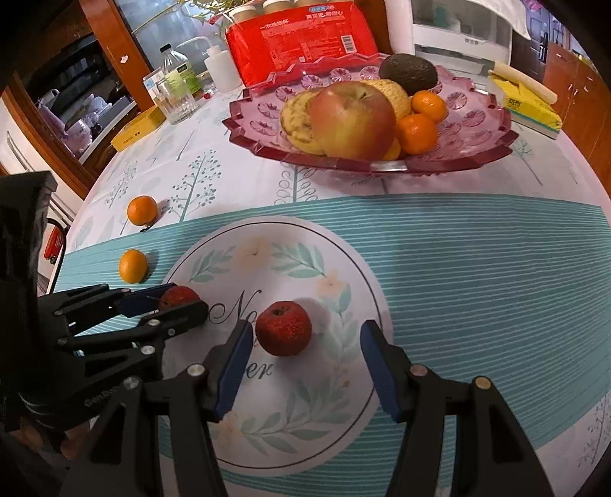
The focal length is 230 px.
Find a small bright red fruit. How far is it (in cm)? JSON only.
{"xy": [283, 328], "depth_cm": 12.2}
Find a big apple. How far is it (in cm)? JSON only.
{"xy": [353, 119], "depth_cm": 12.4}
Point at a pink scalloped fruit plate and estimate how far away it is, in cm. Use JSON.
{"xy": [476, 135], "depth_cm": 14.5}
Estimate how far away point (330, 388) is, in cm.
12.9
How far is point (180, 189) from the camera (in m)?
0.255
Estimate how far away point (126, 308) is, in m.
0.133
